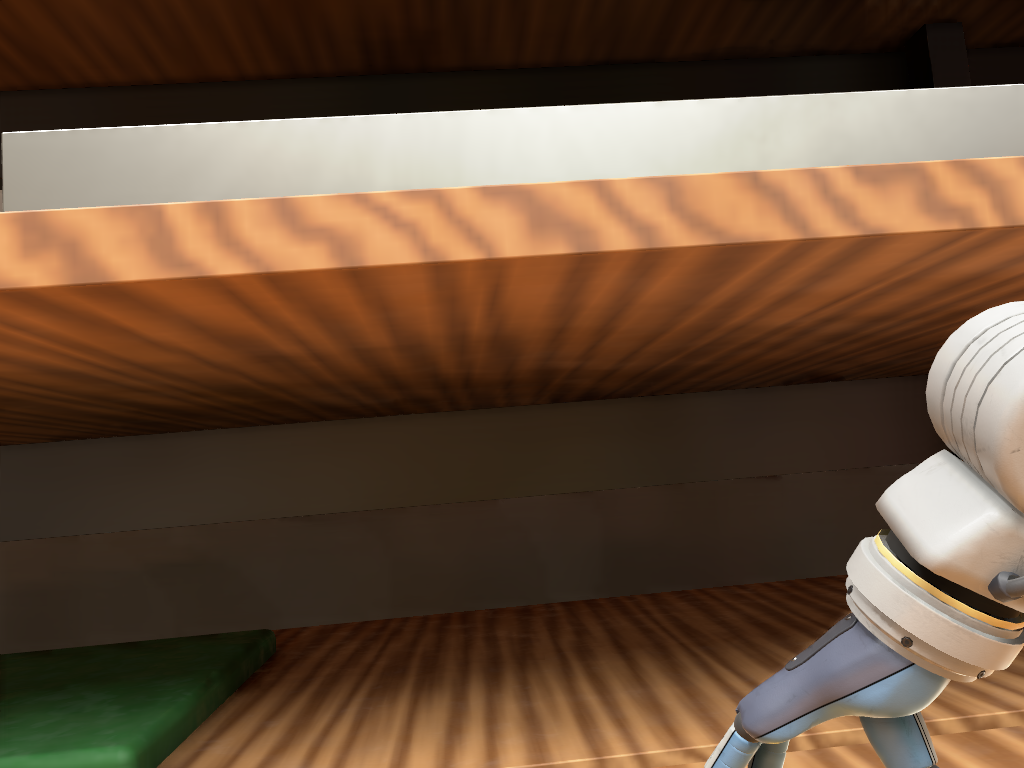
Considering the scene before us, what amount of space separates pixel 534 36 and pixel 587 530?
1.134 meters

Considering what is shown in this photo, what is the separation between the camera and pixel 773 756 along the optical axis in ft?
1.259

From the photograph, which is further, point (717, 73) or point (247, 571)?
point (247, 571)

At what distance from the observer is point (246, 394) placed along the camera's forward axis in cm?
111.3

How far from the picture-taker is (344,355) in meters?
0.859

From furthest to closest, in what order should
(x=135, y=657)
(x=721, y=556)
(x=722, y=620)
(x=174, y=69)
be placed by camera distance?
1. (x=721, y=556)
2. (x=174, y=69)
3. (x=722, y=620)
4. (x=135, y=657)

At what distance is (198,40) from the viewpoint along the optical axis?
5.012ft

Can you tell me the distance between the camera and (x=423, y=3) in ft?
4.823

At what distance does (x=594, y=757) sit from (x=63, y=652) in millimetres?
910

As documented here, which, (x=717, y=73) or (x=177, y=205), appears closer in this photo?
(x=177, y=205)

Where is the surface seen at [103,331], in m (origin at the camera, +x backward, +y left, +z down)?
(-0.647, 0.317, -0.041)

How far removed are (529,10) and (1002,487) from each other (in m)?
1.436

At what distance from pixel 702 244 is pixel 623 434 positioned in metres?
1.136

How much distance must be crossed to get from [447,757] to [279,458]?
979 millimetres

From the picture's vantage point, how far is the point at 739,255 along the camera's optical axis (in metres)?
0.574

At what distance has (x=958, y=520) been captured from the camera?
0.297 metres

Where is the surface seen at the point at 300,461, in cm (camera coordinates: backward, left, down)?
(-160.7, 40.7, 14.9)

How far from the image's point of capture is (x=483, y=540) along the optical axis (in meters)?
2.039

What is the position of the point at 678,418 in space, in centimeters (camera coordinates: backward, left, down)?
(-167.0, -33.3, 6.9)

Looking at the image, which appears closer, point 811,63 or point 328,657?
point 328,657

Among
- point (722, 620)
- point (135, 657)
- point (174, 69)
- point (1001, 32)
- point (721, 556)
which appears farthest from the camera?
point (721, 556)

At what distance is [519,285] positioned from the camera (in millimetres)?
609

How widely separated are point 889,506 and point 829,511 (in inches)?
75.14
